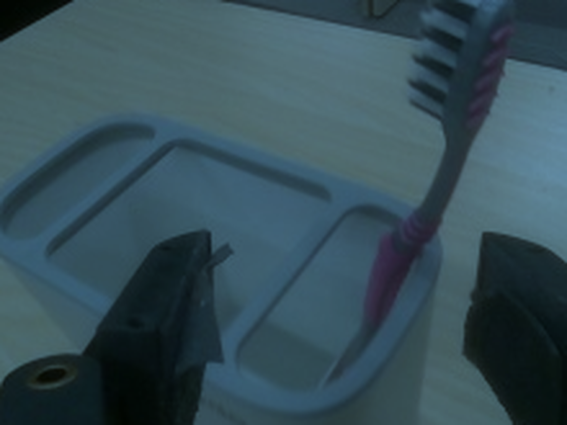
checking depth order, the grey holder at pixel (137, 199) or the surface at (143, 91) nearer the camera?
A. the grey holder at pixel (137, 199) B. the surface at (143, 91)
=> A.
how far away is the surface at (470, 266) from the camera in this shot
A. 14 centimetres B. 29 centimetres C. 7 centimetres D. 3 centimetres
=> B.
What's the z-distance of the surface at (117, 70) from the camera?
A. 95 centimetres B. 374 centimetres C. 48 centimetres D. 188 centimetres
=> C.
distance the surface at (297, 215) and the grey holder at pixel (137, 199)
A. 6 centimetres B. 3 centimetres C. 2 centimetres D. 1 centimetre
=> A.
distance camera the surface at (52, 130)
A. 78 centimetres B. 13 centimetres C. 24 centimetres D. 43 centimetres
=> D.
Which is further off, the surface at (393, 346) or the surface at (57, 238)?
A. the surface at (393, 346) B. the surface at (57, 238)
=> B.
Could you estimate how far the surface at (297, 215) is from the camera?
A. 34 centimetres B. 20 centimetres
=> B.
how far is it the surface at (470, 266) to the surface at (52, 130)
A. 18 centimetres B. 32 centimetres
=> B.
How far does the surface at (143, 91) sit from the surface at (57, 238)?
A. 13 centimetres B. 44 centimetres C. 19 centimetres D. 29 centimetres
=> D.
